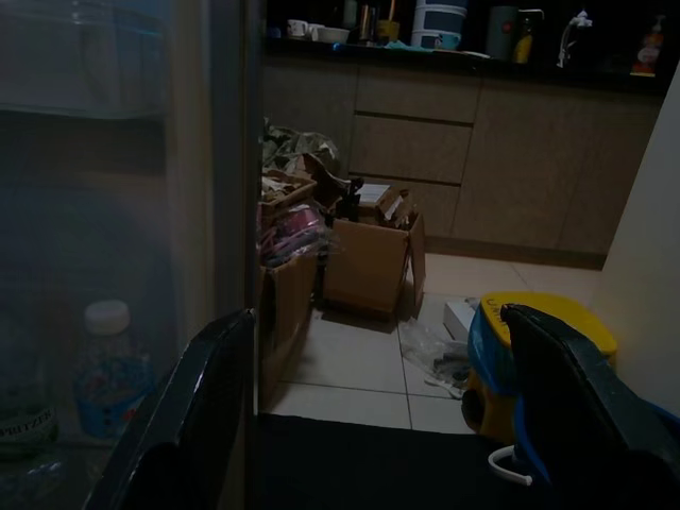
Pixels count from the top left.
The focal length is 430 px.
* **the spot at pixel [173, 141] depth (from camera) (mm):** 286
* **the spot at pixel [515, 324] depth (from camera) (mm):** 102
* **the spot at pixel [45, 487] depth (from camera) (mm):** 338
